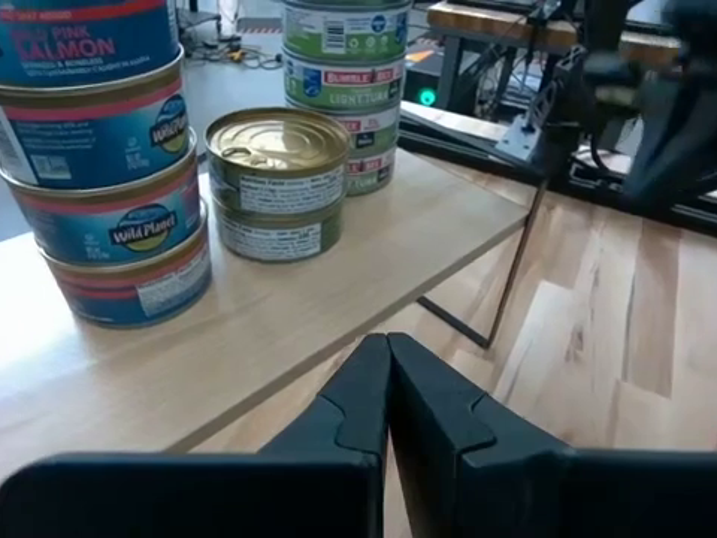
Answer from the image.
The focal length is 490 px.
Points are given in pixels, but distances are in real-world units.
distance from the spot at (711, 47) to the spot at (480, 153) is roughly 430 mm
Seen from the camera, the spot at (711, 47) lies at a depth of 300 mm.
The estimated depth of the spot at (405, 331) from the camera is 460 mm.
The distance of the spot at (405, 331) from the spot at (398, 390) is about 378 mm.
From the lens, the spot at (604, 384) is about 422 mm away.
